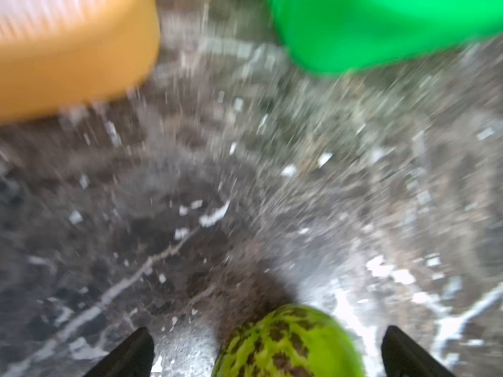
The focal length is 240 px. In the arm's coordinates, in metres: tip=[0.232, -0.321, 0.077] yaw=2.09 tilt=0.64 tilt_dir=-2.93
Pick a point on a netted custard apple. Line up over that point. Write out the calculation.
Netted custard apple: pixel (288, 368)
Where the gripper would land: (245, 302)
Error right in the image ≈ 0.009 m
Error up in the image ≈ -0.010 m
Image right, in the arm's axes = (cos(yaw), sin(yaw)) = (cos(2.09), sin(2.09)) = (-0.496, 0.868)
Image up, in the arm's axes = (-sin(yaw), cos(yaw)) = (-0.868, -0.496)
Move = error right · image right + error up · image up = 0.009 · (-0.496, 0.868) + (-0.010) · (-0.868, -0.496) = (0.004, 0.013) m
New position = tip + move = (0.232, -0.321) + (0.004, 0.013) = (0.236, -0.308) m
Distance to move = √(0.004² + 0.013²) = 0.014 m
Lined up before moving (within 0.02 m)? 0.014 < 0.02, so yes
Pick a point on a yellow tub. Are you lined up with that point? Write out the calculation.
Yellow tub: pixel (28, 57)
Where the gripper would land: (245, 302)
Error right in the image ≈ -0.090 m
Error up in the image ≈ 0.100 m
Image right, in the arm's axes = (cos(yaw), sin(yaw)) = (cos(2.09), sin(2.09)) = (-0.496, 0.868)
Image up, in the arm's axes = (-sin(yaw), cos(yaw)) = (-0.868, -0.496)
Move = error right · image right + error up · image up = -0.090 · (-0.496, 0.868) + 0.100 · (-0.868, -0.496) = (-0.042, -0.128) m
New position = tip + move = (0.232, -0.321) + (-0.042, -0.128) = (0.190, -0.449) m
Distance to move = √((-0.042)² + (-0.128)²) = 0.135 m
Lined up (within 0.02 m)? 0.135 ≥ 0.02, so no
